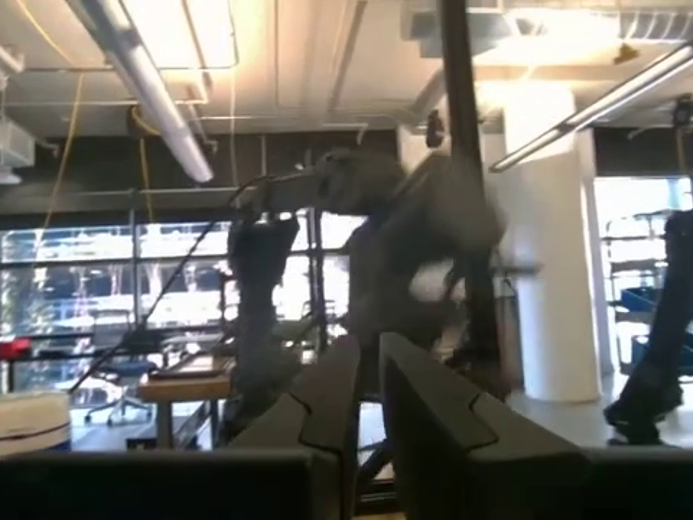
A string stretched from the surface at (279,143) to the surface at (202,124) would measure 2.5 feet.
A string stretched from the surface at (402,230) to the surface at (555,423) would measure 13.2 feet.
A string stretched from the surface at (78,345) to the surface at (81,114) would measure 6.9 feet.
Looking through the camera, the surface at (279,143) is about 15.4 feet away.
